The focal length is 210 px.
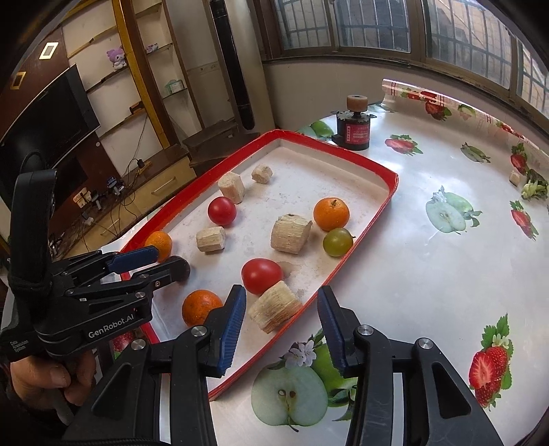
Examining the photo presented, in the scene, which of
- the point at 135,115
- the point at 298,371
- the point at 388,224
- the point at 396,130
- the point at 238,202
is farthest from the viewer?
the point at 135,115

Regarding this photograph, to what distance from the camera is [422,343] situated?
6.3cm

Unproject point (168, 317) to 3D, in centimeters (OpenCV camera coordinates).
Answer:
(-10.9, 7.9, 17.5)

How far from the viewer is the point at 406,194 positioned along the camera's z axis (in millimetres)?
232

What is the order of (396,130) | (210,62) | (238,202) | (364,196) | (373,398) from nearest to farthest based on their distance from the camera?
(373,398), (364,196), (238,202), (396,130), (210,62)

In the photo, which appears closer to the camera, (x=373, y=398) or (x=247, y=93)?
(x=373, y=398)

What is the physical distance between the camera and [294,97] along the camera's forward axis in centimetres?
160.8

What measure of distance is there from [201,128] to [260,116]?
0.554m

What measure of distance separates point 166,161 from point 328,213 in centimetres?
172.1

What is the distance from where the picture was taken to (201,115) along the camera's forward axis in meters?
1.659

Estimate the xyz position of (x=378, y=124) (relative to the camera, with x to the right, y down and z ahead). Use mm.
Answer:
(215, -243, 376)

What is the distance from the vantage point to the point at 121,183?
1.374 m

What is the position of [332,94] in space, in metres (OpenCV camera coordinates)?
(0.403, -1.088, 1.320)

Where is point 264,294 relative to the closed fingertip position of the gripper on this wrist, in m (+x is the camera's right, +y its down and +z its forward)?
(-0.013, 0.007, 0.024)

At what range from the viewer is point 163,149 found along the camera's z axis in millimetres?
1677

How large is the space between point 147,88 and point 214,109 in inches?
28.84

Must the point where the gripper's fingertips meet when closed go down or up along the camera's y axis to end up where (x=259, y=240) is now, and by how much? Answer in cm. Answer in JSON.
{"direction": "up", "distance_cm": 3.2}

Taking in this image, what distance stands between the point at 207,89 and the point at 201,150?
3.277ft

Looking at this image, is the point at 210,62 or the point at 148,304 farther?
the point at 210,62

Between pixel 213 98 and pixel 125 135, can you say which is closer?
pixel 125 135

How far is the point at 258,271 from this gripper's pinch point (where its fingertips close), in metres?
0.041

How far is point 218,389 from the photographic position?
0.355 feet

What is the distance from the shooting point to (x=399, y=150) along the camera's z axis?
30.2 cm

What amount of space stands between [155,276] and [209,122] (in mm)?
2087

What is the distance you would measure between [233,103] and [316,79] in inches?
29.76

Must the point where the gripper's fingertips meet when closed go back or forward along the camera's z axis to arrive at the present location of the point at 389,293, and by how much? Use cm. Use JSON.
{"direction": "forward", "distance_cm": 3.2}

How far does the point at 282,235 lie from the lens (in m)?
0.182
